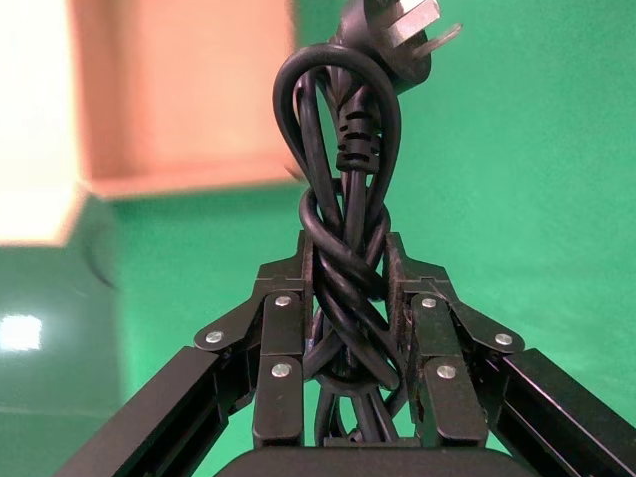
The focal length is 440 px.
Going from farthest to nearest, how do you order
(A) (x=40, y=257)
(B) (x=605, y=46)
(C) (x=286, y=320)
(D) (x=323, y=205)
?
(A) (x=40, y=257)
(B) (x=605, y=46)
(D) (x=323, y=205)
(C) (x=286, y=320)

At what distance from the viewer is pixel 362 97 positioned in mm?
142

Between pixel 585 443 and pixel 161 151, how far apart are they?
1.256 feet

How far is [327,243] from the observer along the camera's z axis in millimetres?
142

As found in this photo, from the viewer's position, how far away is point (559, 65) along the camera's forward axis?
33.0 cm

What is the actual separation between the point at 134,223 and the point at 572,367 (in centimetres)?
39.5

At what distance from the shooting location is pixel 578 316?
0.339 meters

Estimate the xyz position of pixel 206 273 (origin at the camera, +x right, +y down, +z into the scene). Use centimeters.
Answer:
(-10.0, 3.2, 39.1)

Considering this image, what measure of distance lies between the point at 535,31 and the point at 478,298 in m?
0.213

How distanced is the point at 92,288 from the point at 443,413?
1.423 feet

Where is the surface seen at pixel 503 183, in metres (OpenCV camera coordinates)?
(0.147, -0.044, 0.343)

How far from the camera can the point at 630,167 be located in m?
0.326

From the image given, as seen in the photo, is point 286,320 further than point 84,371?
No

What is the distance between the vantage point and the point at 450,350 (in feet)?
0.327

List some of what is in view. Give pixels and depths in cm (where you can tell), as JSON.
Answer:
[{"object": "power cord", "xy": [346, 200]}, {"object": "box", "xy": [191, 100], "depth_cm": 38.3}]

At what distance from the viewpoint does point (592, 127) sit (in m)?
0.329

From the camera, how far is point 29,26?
1.284ft

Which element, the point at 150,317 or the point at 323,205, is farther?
the point at 150,317
